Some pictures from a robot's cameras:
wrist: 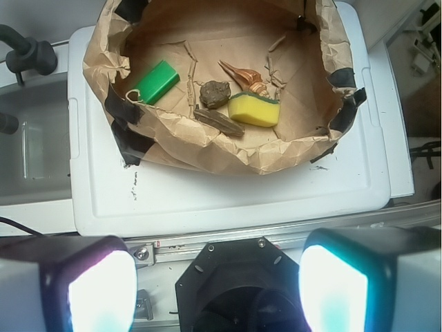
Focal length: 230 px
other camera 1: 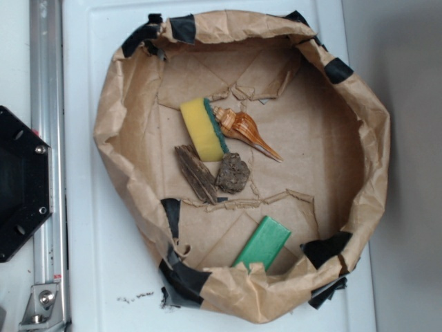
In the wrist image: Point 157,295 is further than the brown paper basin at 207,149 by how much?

approx. 0.095 meters

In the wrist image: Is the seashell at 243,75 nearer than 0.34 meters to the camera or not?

yes

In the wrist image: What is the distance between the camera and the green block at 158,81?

approx. 0.284 meters

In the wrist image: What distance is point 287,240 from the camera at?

approx. 0.282 meters

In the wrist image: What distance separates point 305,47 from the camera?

approx. 0.293 meters

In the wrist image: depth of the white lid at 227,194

approx. 0.288 meters

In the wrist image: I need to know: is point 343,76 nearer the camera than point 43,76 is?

yes

